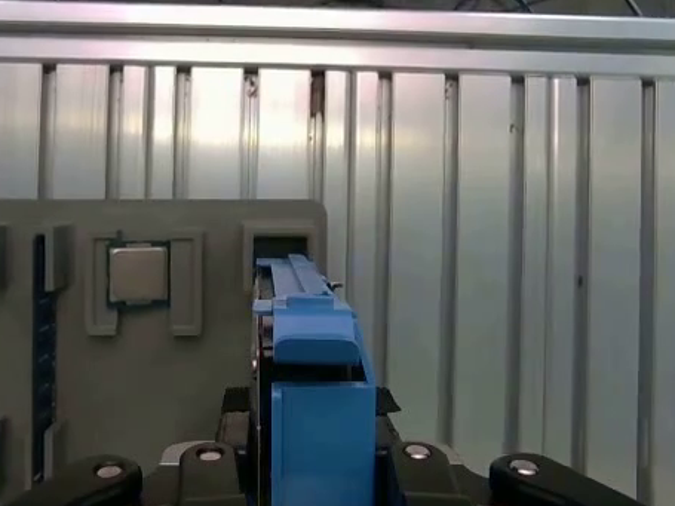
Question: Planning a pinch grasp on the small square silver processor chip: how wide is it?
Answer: About 3.2 cm

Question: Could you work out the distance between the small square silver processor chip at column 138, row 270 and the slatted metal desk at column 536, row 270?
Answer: About 23.2 cm

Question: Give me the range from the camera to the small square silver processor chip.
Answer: About 32.6 cm

